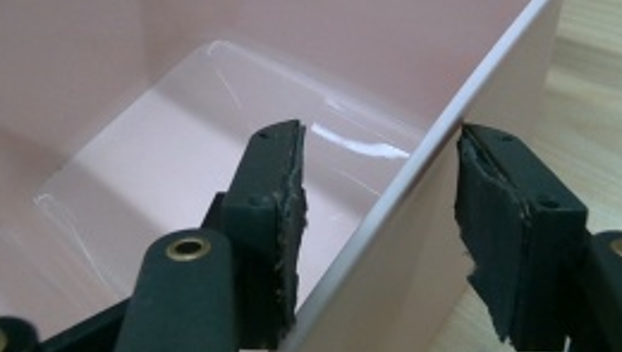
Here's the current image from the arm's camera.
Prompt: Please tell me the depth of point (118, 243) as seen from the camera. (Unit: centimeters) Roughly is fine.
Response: 25

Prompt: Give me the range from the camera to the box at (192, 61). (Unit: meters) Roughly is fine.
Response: 0.30

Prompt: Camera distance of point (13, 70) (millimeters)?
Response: 235

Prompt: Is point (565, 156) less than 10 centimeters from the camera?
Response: No.

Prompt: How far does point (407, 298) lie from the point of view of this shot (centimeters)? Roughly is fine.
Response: 12

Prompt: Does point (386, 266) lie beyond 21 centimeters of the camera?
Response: No.

